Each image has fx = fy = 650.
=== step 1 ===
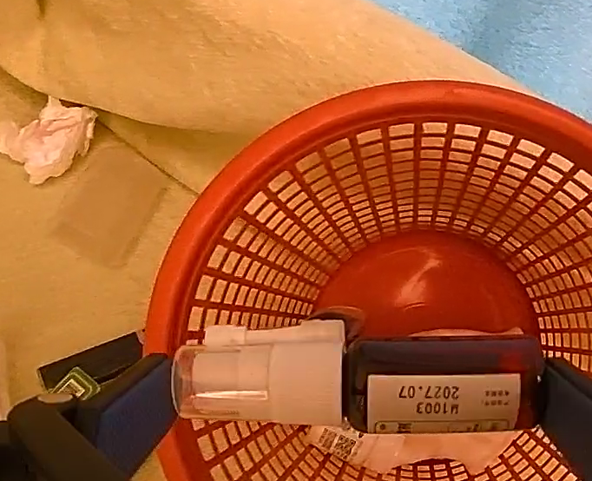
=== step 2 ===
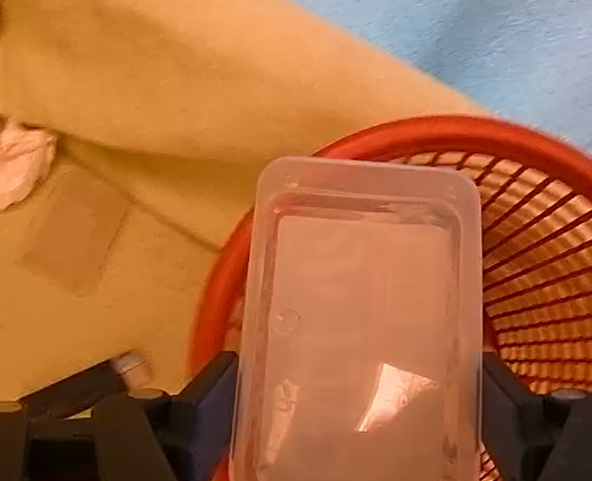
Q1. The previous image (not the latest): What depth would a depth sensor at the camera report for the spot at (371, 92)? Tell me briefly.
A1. 9.2 inches from the camera.

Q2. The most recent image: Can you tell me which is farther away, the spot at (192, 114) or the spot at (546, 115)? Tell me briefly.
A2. Looks like the spot at (546, 115).

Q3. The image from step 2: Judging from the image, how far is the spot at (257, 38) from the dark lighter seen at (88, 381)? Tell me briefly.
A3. About 8.6 inches, straight-line.

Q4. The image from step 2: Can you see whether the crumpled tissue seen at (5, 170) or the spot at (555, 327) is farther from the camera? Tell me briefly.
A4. The crumpled tissue seen at (5, 170) is farther.

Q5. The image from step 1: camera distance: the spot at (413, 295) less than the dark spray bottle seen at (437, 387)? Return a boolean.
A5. False

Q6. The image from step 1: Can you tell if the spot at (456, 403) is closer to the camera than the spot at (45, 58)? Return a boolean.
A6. True

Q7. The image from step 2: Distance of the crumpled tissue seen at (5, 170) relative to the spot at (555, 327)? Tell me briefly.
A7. They're about 14.0 inches apart.

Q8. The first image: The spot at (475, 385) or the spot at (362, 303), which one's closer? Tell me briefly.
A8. It looks like the spot at (475, 385) is nearer.

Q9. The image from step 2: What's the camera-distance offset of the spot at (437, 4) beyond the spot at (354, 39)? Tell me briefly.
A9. Looks like 2.9 inches.

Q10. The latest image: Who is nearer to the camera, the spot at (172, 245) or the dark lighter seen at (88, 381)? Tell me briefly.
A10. The dark lighter seen at (88, 381) is in front.

